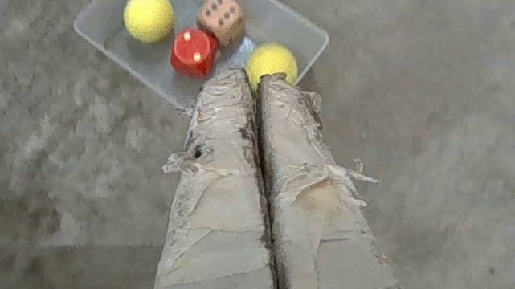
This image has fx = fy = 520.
Q: Is the red die at pixel column 194, row 51 thinner than 35 mm in width? (yes/no)
A: No
Q: With an aperture of 87 mm, is the gripper wide enough for the tan die at pixel column 222, row 17? (yes/no)
A: Yes
Q: Does the ball have to move left or right to be centred horizontally in the picture?
A: right
